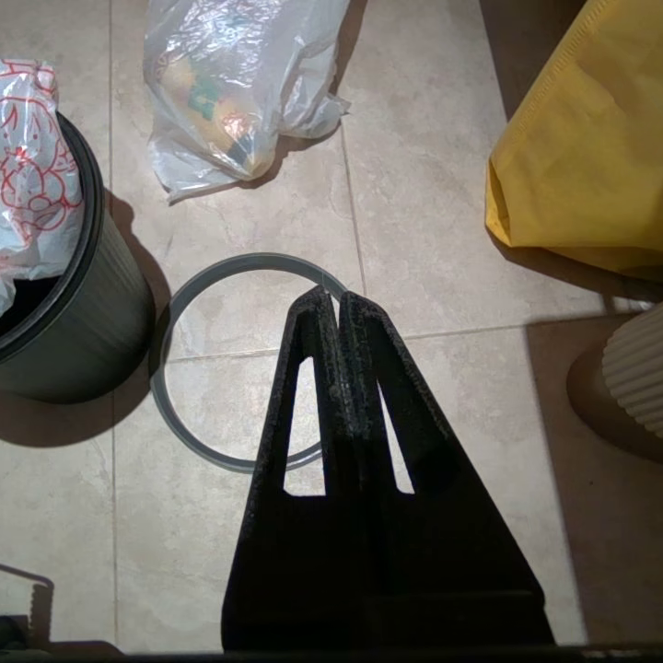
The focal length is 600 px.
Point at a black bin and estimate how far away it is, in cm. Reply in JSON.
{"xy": [59, 351], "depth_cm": 50.0}
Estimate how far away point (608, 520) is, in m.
0.61
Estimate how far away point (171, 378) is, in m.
0.68
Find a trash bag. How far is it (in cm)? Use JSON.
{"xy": [239, 53], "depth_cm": 70.0}
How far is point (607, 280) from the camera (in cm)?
68.8
